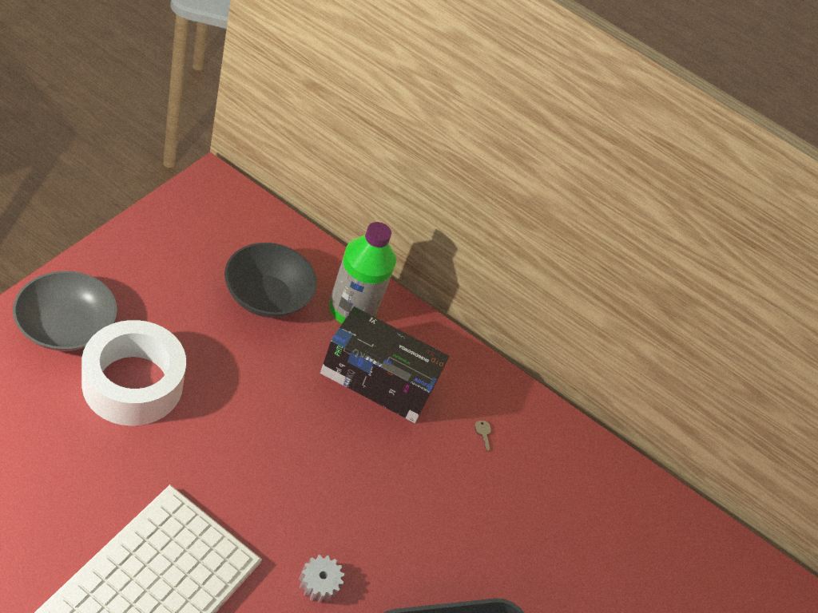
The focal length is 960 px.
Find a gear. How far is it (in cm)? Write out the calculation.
Position in the image: (321, 579)
Endpoints: (311, 599), (330, 560)
Size in pixels = sqrt((330 - 311)**2 + (599 - 560)**2) = 43 px
Physical size ~ 4.5 cm
Depth = focal length * physical size / size in pixels = 960 * 4.5 / 43 = 100.5 cm
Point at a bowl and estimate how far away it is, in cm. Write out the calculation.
Position in the image: (270, 279)
Endpoints: (225, 280), (316, 280)
Size in pixels = 316 - 225 = 91 px
Physical size ~ 11.6 cm
Depth = focal length * physical size / size in pixels = 960 * 11.6 / 91 = 122.4 cm
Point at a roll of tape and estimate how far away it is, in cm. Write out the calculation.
Position in the image: (137, 346)
Endpoints: (134, 320), (134, 425)
Size in pixels = 425 - 320 = 105 px
Physical size ~ 12.2 cm
Depth = focal length * physical size / size in pixels = 960 * 12.2 / 105 = 111.5 cm
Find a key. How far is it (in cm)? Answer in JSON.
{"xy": [483, 432], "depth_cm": 120.5}
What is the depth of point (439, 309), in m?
1.33
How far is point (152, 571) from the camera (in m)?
0.98
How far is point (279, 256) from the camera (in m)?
1.27
